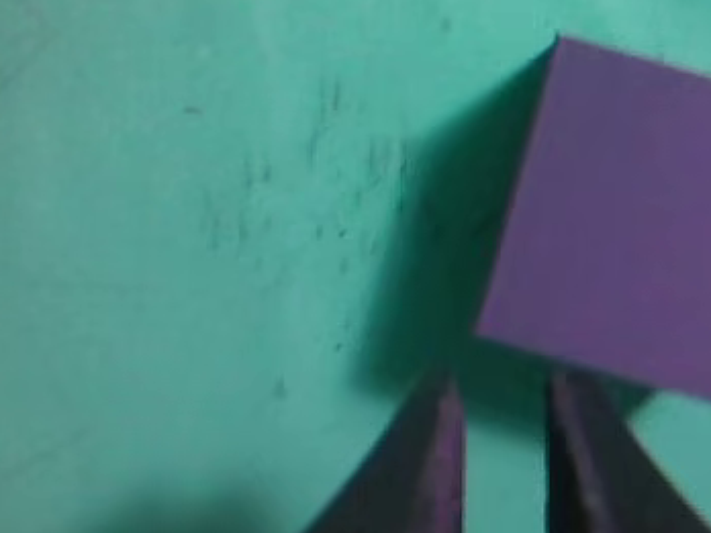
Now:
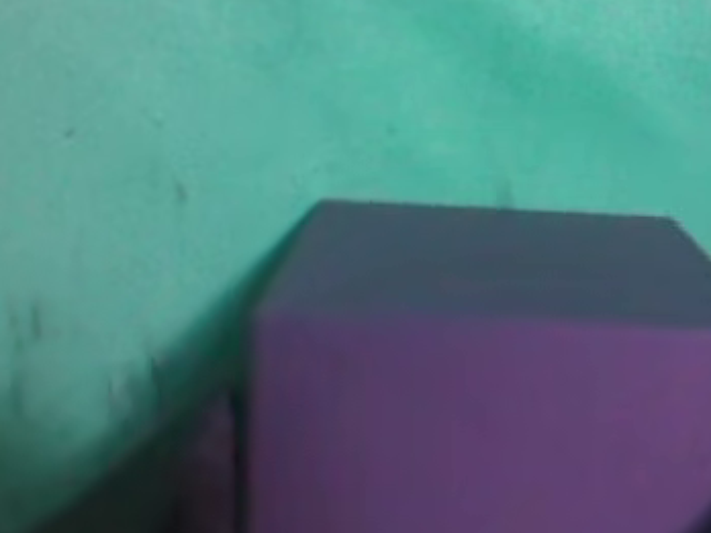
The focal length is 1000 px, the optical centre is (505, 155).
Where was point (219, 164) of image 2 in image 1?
[476, 6]
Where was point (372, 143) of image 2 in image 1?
[578, 9]
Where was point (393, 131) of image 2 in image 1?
[593, 3]
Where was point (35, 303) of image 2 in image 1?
[341, 80]
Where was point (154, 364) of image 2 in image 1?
[408, 135]
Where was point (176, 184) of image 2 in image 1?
[446, 16]
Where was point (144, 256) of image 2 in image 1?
[416, 60]
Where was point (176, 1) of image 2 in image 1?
out of view
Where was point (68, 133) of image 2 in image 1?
out of view
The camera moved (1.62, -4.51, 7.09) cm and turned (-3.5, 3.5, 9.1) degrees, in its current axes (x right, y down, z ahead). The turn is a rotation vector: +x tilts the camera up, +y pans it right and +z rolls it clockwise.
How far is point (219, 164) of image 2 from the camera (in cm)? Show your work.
Match in image 1: (476, 6)
Lens distortion: small
Corrected for the turn = (476, 6) rotated by (3.5, -3.5, -9.1) degrees = (386, -46)
Shift in y = -46 − 164 = -210 px
Pixels from centre = -46 − 155 = -201 px
Depth = (focal length × move down − pixels from centre × move ahead) / shift = (1000 × (-4.51) − (-201) × 7.09) / (-210) = (-4510 − (-1425.09)) / (-210) = -3084.91 / (-210) = 14.7 cm
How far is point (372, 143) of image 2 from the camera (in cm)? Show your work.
Match in image 1: (578, 9)
Lens distortion: small
Corrected for the turn = (578, 9) rotated by (3.5, -3.5, -9.1) degrees = (488, -58)
Shift in y = -58 − 143 = -201 px
Pixels from centre = -58 − 155 = -213 px
Depth = (focal length × move down − pixels from centre × move ahead) / shift = (1000 × (-4.51) − (-213) × 7.09) / (-201) = (-4510 − (-1510.17)) / (-201) = -2999.83 / (-201) = 14.9 cm
